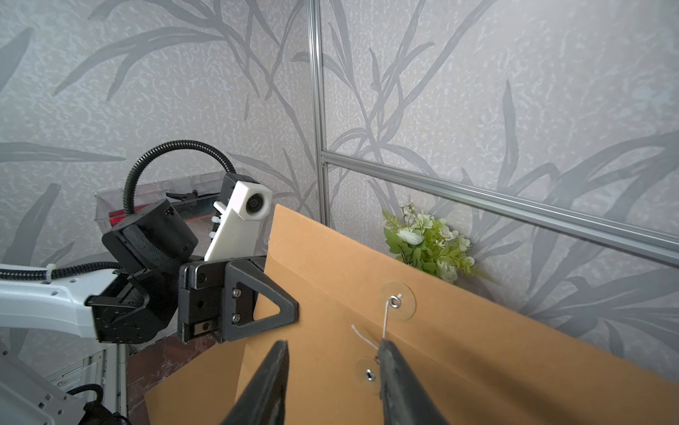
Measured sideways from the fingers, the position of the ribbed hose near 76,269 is 304 mm left.
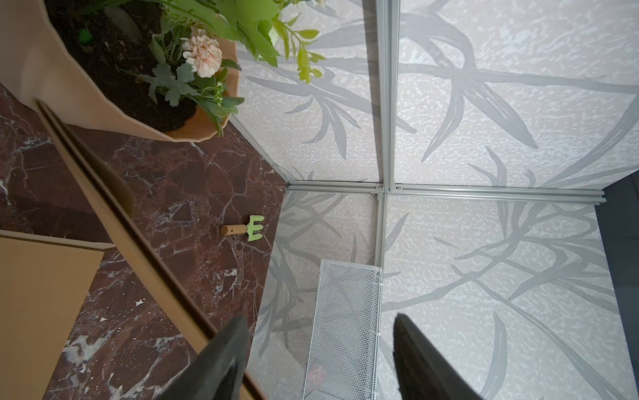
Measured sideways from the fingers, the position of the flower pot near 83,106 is 204 mm left.
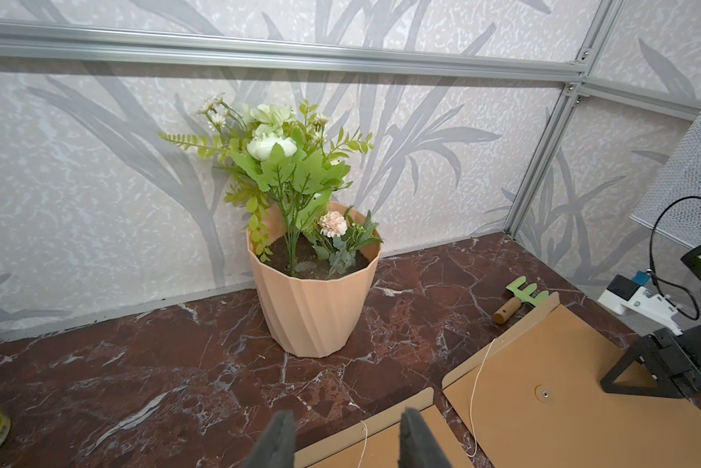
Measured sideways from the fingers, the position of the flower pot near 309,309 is 49 mm left.
